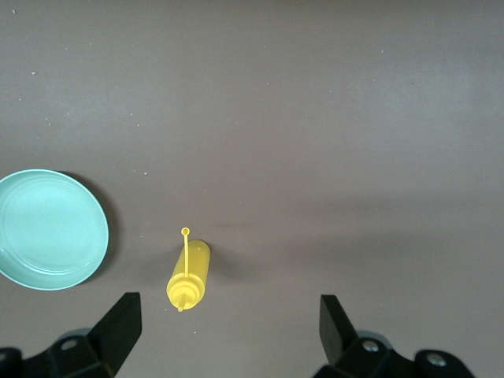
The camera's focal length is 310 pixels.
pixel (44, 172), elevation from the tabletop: 19 mm
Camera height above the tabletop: 499 mm
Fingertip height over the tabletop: 347 mm
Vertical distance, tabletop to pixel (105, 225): 18 mm
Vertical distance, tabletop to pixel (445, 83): 0 mm
